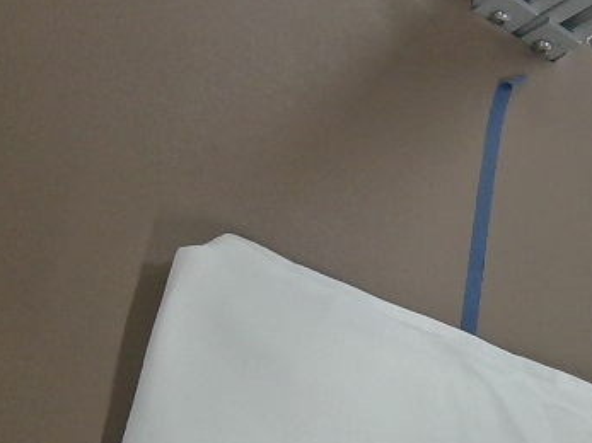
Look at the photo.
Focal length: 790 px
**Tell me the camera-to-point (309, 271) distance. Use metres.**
approx. 0.329 metres

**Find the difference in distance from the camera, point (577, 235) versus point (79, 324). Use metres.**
approx. 0.152 metres

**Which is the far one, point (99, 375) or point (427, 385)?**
point (427, 385)

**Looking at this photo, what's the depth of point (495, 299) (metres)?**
approx. 0.383 metres

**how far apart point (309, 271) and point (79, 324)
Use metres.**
approx. 0.098 metres

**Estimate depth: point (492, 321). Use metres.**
approx. 0.378 metres

